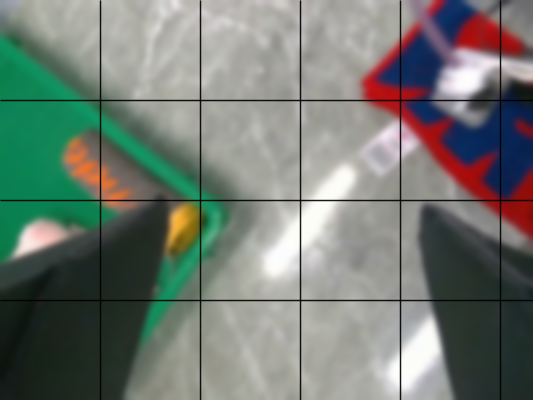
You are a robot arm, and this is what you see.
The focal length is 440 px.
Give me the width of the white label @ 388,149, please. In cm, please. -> Roughly 2.9 cm
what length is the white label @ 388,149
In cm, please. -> Roughly 4.9 cm
